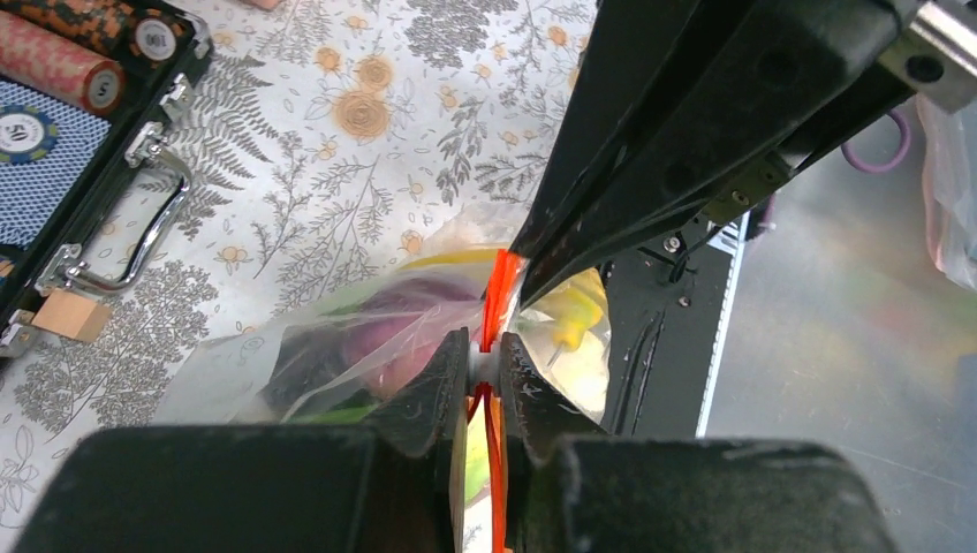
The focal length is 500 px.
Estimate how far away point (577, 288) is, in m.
0.216
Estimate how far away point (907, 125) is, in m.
0.574
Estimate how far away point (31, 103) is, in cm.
32.0
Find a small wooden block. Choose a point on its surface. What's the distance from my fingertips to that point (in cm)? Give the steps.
Where the fingertips would meet: pixel (483, 344), depth ~ 14.9 cm
Small wooden block: pixel (73, 316), depth ~ 30.2 cm
Ahead = object depth - fingertip depth = 30.2 - 14.9 = 15.3 cm
Right of the fingertips ~ -25.5 cm
Down from the fingertips ~ 0.3 cm
Total distance = sqrt(ahead**2 + right**2 + down**2) = sqrt(15.3**2 + (-25.5)**2 + 0.3**2) = 29.7 cm
